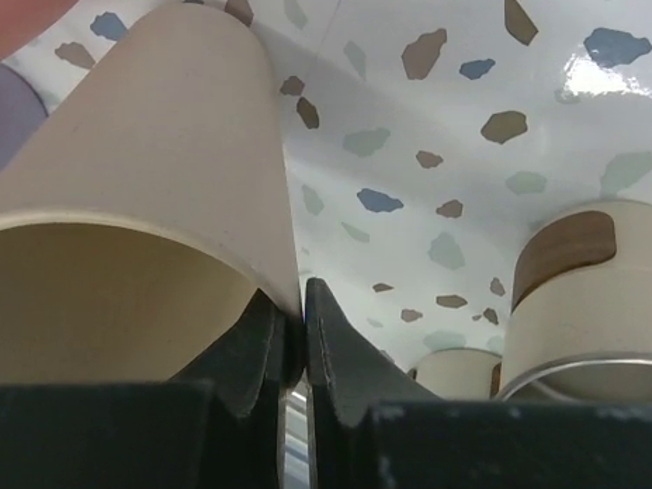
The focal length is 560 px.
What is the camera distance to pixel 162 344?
16.3 centimetres

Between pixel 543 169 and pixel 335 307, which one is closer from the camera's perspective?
pixel 335 307

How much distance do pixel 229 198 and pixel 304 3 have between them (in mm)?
109

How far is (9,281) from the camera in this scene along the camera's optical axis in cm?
13.6

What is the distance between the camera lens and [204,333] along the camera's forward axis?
0.166 m

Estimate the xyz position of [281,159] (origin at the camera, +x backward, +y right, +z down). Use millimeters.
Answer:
(-160, -13, -25)

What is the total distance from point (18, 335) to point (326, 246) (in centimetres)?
15.0

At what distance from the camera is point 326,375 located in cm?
8.3

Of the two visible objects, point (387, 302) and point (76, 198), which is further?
point (387, 302)

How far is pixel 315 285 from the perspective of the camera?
13.4cm

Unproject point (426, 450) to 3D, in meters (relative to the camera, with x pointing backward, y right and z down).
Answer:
(-0.032, 0.006, 0.012)

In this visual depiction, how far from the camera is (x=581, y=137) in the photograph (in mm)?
195

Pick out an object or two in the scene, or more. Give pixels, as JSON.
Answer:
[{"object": "big beige cup", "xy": [122, 228]}]

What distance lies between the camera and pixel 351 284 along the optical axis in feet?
0.896

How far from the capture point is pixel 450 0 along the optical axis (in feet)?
0.590

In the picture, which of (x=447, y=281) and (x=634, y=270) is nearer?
(x=634, y=270)

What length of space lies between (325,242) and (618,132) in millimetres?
129
